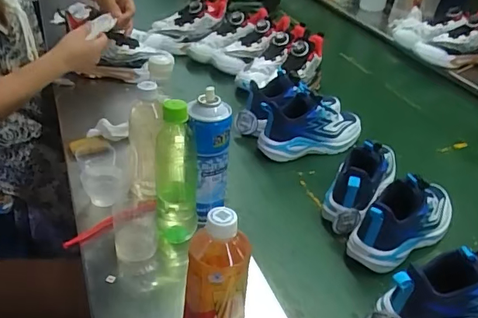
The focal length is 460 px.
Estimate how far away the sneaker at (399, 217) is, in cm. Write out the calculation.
Edges: (439, 185), (365, 267)
Actual span across the line of sight ≈ 17.4 cm
Apparent span = √((439 - 365)² + (267 - 185)²) = 110 px
Depth = focal length · actual span / apparent span = 460 · 17.4 / 110 = 72.8 cm
